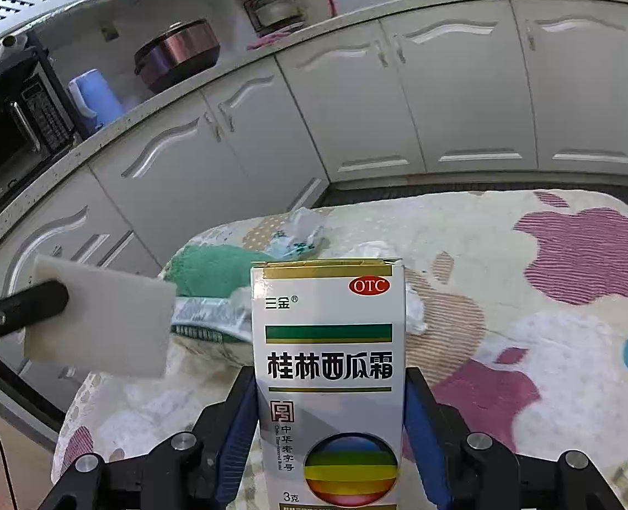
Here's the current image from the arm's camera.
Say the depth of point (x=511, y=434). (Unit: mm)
139 mm

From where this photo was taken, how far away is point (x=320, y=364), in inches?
4 in

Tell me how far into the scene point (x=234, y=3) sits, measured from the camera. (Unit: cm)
140 cm

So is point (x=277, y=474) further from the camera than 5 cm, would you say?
Yes

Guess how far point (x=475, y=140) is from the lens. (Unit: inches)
44 in

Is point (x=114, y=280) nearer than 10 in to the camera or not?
Yes

